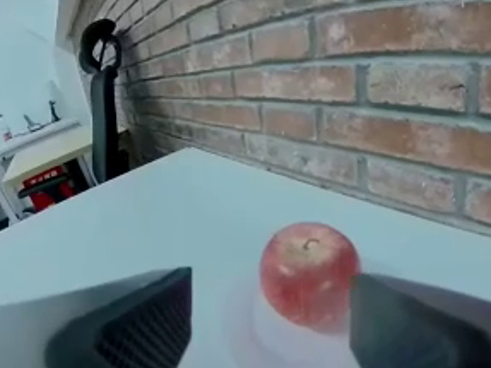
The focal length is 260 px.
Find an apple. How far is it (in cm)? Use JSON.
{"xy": [308, 262], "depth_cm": 16.9}
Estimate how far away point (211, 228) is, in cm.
33.9
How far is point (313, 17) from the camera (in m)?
0.298
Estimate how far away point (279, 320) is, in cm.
20.2
